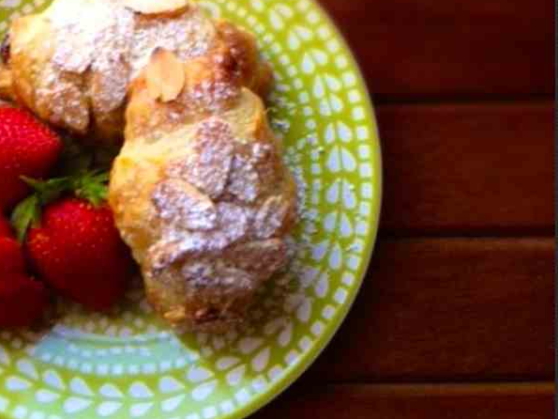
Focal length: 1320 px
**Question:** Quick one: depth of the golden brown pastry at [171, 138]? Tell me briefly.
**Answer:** Maybe 460 mm.

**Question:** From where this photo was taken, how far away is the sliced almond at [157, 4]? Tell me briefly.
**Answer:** The depth is 481 mm.

